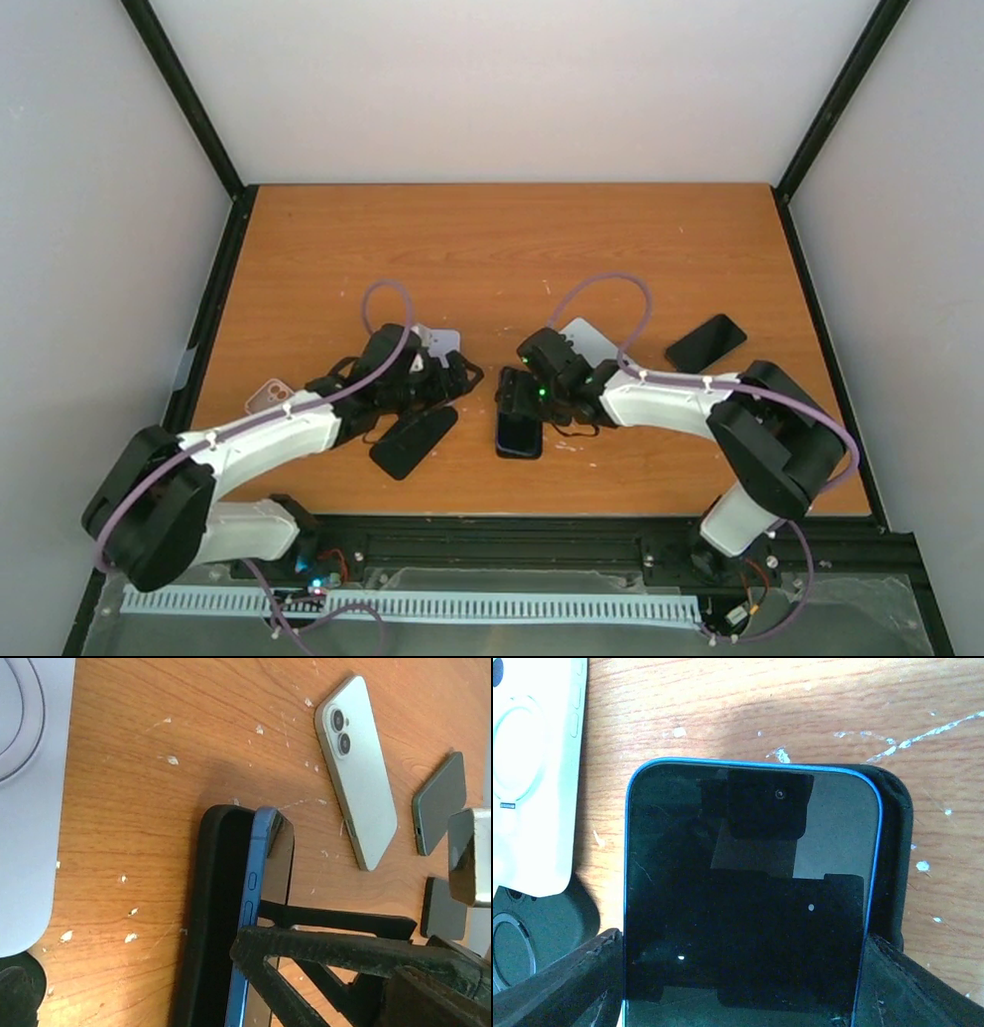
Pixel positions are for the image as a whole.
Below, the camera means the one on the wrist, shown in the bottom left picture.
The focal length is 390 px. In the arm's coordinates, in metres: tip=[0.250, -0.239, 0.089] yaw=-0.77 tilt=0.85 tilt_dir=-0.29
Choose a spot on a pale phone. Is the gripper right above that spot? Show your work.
Pale phone: at (356, 770)
Where the gripper would land: (63, 928)
Gap right in the image ≈ 0.224 m
Gap up in the image ≈ 0.078 m
Image right, in the arm's axes = (cos(yaw), sin(yaw)) = (cos(-0.77), sin(-0.77)) = (0.718, -0.696)
Image up, in the arm's axes = (-sin(yaw), cos(yaw)) = (0.696, 0.718)
Move = gap right × image right + gap up × image up = 0.224 × (0.718, -0.696) + 0.078 × (0.696, 0.718) = (0.215, -0.100) m
Goal = tip + move = (0.250, -0.239) + (0.215, -0.100) = (0.465, -0.339) m
Length of the move = √(0.215² + (-0.100)²) = 0.237 m
Lined up (within 0.02 m)? 0.237 ≥ 0.02, so no
